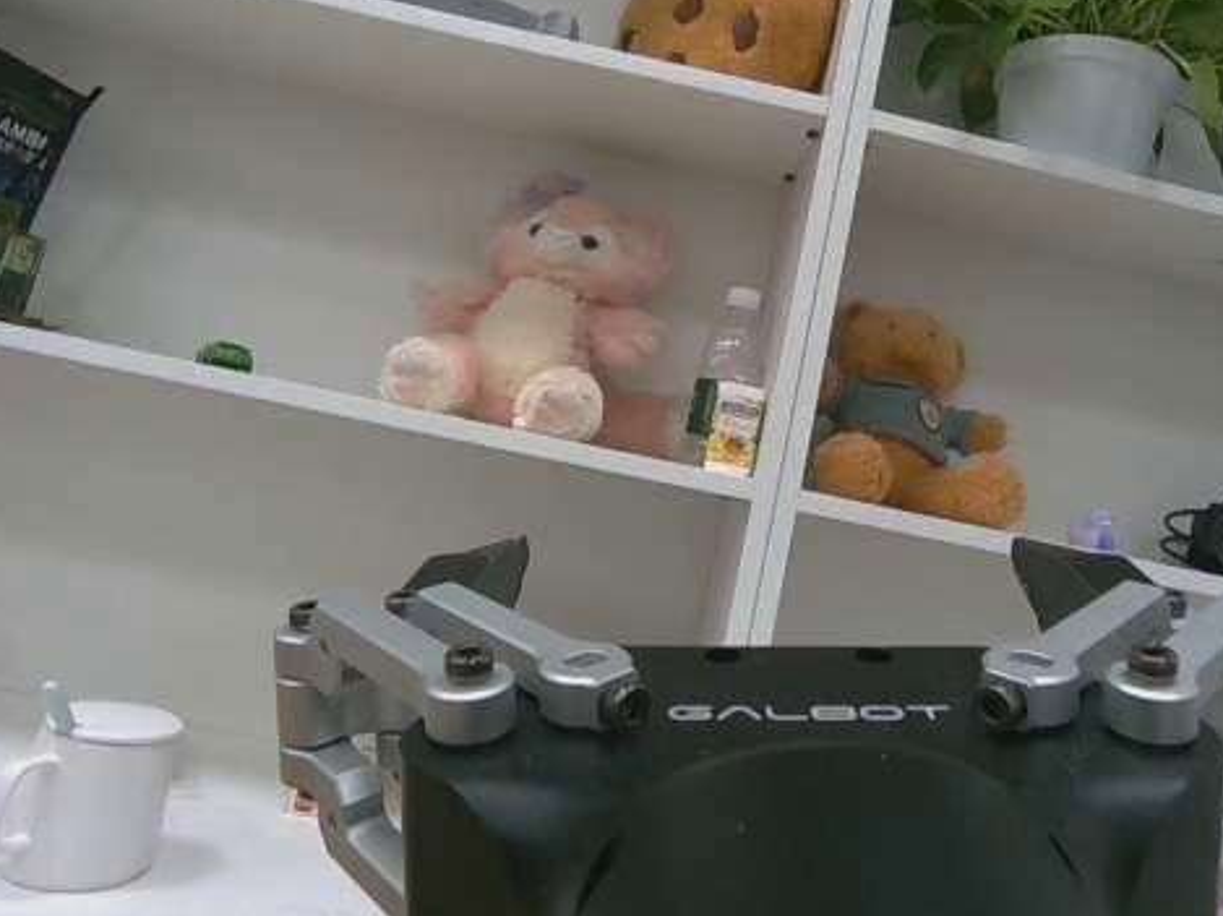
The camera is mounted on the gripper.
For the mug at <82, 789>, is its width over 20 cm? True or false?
False.
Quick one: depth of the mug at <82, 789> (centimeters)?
64.8 cm.
